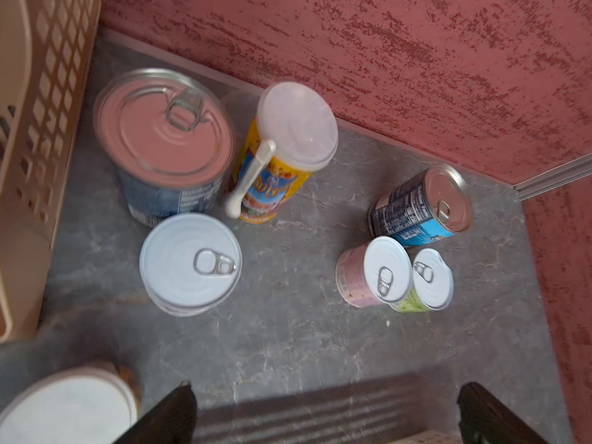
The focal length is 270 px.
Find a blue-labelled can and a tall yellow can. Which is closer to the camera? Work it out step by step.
Blue-labelled can: pixel (423, 212), depth ≈ 32.0 cm
Tall yellow can: pixel (290, 146), depth ≈ 19.7 cm
Depths: 19.7 < 32.0
Closer to the camera: tall yellow can
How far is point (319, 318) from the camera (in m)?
0.333
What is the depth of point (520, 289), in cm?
57.1
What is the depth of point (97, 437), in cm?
16.2
